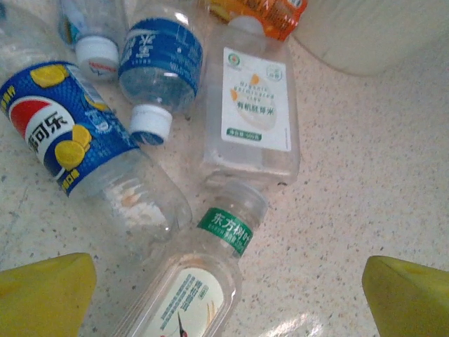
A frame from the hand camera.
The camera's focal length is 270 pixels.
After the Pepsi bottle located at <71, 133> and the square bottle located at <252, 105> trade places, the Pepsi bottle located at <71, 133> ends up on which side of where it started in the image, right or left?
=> Right.
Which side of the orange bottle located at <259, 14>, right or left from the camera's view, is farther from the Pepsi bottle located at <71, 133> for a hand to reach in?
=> Right.
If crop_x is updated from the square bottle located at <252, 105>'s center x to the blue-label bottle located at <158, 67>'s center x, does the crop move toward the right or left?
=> Left.
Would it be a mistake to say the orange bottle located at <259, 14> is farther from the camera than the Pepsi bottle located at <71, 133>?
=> No.
